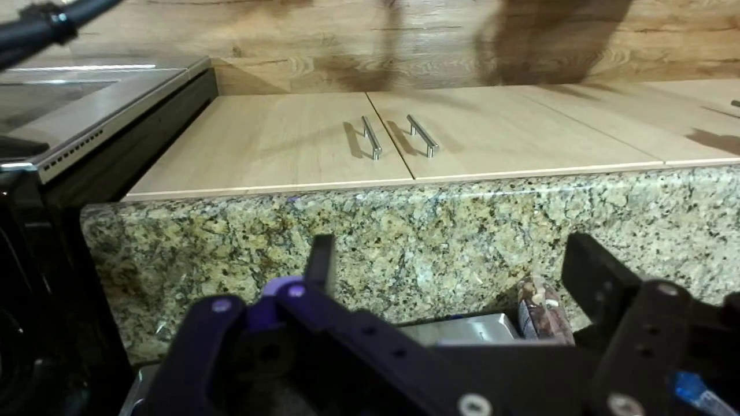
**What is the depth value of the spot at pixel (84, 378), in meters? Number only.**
0.489

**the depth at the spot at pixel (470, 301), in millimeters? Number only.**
600

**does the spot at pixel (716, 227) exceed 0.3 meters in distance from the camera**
Yes

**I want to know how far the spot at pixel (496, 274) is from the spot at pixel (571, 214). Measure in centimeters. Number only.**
12.6

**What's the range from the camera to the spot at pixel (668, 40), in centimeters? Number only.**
136.3

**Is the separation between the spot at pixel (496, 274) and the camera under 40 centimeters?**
No

